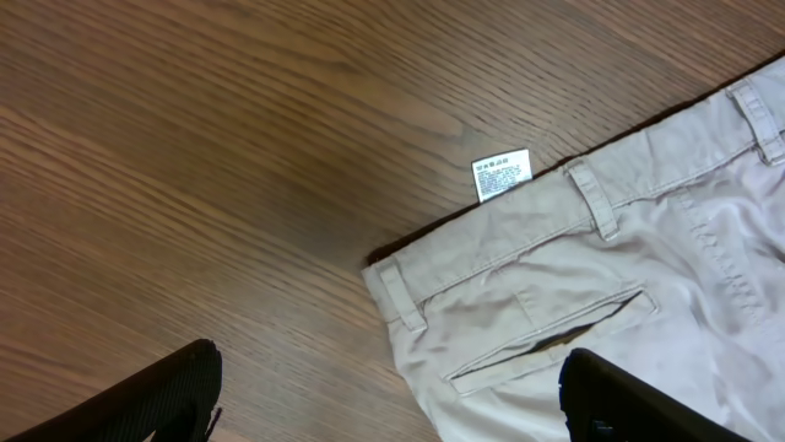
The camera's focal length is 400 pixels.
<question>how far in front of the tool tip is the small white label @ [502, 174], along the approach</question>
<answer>around 6.9 inches</answer>
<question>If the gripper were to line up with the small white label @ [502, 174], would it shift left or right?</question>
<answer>right</answer>
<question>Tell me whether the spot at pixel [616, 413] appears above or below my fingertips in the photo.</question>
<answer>below</answer>
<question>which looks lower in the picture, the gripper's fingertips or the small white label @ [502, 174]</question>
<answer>the gripper's fingertips</answer>
